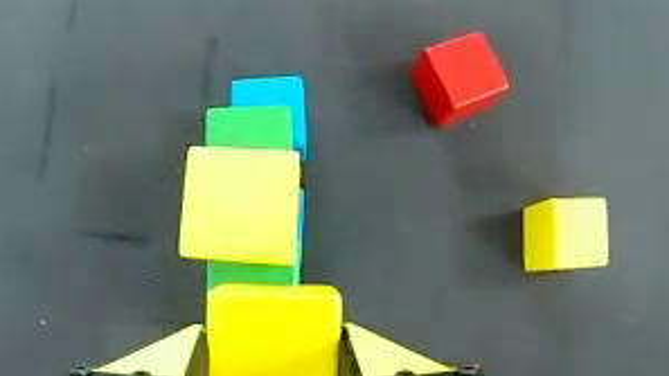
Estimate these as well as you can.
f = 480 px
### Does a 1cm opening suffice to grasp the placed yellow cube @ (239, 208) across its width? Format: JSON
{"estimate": false}

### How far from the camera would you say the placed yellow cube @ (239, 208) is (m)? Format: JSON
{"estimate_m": 0.123}

